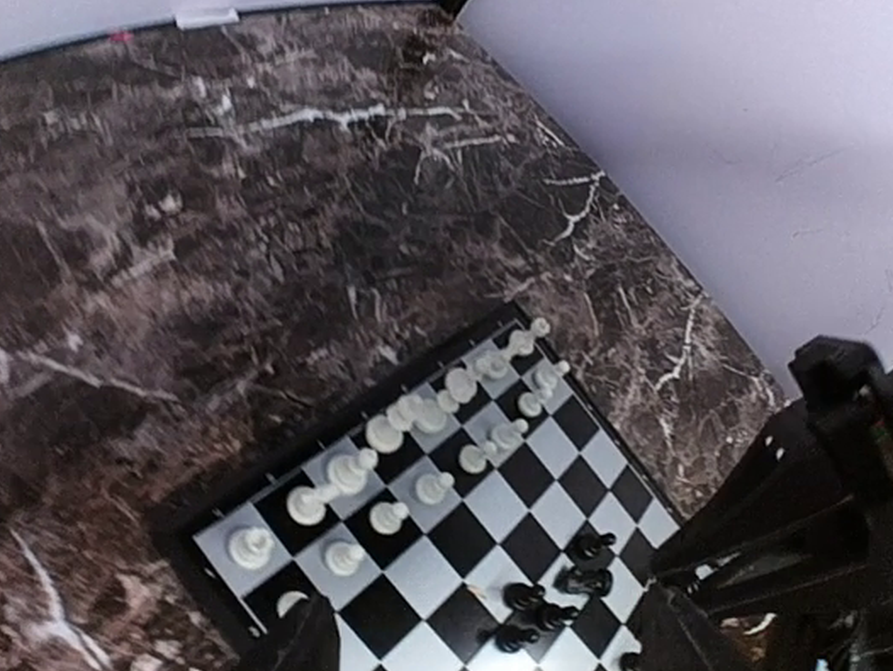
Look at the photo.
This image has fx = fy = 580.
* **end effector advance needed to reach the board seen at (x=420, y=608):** 11.6 cm
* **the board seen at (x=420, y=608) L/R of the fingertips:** left
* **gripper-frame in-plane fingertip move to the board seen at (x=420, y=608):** left 3.0 cm, then down 14.8 cm
